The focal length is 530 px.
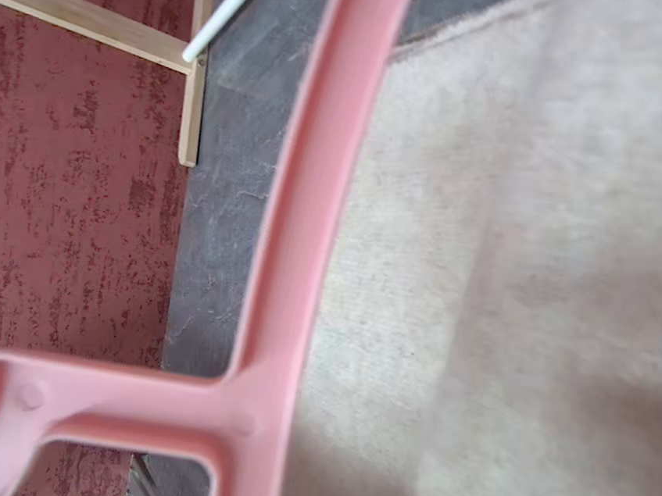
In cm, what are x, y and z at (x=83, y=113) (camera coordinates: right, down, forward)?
(-28.6, -14.1, 59.8)

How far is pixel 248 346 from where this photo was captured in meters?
0.112

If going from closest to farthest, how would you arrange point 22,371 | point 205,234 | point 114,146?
point 22,371 → point 205,234 → point 114,146

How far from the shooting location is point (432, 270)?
0.761 ft

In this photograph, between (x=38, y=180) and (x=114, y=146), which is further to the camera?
(x=114, y=146)

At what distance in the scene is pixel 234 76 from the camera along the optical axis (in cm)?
52.7

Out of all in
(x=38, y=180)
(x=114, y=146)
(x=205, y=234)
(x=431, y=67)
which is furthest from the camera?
(x=114, y=146)

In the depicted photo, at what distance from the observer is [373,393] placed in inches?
9.95

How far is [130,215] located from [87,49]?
17.8cm

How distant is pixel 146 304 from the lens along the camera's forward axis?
644mm

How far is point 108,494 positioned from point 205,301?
0.318m

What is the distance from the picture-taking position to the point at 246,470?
11.2 centimetres

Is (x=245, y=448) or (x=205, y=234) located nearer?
(x=245, y=448)

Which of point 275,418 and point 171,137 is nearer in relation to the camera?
point 275,418

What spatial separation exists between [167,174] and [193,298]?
0.191 meters

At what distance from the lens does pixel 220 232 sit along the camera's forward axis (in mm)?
499

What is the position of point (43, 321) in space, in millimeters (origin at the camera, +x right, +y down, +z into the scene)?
(-335, 80, 577)

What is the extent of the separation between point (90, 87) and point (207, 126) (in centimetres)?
15.7

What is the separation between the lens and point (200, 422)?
0.110 meters

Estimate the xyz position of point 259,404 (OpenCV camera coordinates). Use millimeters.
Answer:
(-16, 32, 112)

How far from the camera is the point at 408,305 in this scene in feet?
0.793

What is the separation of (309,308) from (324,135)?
3.4 centimetres
